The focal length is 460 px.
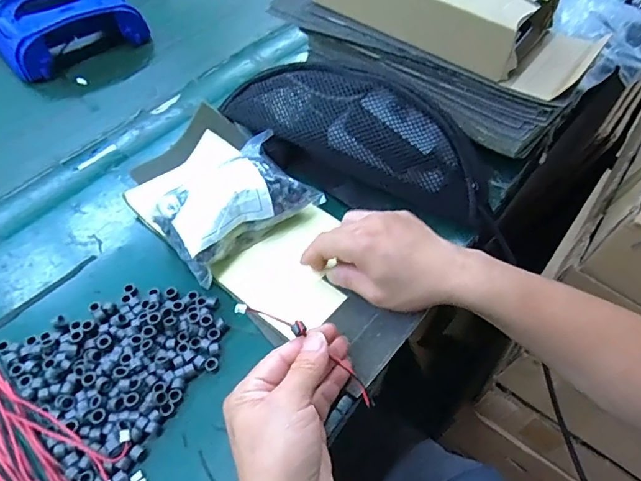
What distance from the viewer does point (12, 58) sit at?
0.562 m

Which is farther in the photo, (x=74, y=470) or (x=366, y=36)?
(x=366, y=36)

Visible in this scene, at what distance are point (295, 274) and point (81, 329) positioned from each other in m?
0.174

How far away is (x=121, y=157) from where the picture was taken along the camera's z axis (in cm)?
50.7

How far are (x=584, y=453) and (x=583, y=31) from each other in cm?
54.1

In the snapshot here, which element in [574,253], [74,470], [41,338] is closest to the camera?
[74,470]

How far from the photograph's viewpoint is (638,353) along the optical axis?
303 mm

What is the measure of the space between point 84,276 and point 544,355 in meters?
0.387

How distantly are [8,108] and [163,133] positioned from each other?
0.194 meters

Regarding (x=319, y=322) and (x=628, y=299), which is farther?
(x=628, y=299)

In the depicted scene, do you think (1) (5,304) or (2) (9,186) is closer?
(1) (5,304)

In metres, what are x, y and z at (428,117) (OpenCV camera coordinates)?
(0.100, -0.112, 0.412)

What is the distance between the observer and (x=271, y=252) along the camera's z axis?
426 mm

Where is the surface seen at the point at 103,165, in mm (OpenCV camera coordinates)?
(-227, -79, 498)

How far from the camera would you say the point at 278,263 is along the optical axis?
1.370 ft

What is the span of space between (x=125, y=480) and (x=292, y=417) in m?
0.139

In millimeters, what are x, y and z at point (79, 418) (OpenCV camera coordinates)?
(-168, 125, 332)

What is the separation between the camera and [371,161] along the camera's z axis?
1.490ft

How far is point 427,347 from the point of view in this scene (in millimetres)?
837

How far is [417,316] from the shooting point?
370 millimetres

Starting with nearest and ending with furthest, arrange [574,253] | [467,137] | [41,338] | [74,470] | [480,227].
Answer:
[74,470] → [41,338] → [480,227] → [467,137] → [574,253]

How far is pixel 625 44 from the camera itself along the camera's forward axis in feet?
1.825

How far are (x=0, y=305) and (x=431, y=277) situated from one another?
1.161ft
